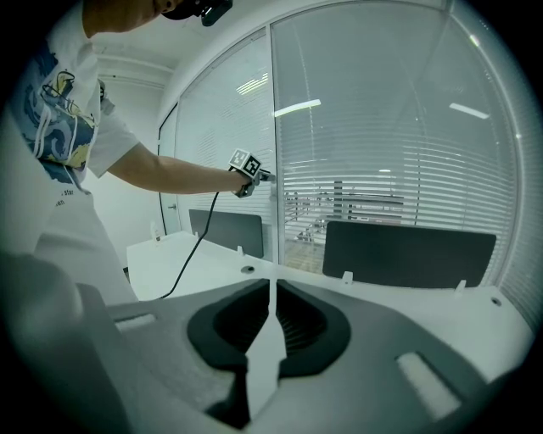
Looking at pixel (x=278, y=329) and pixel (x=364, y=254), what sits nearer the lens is pixel (x=278, y=329).
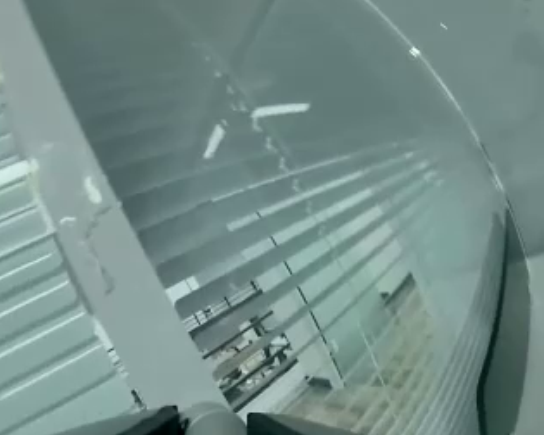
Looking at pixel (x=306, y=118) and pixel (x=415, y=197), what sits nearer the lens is pixel (x=306, y=118).
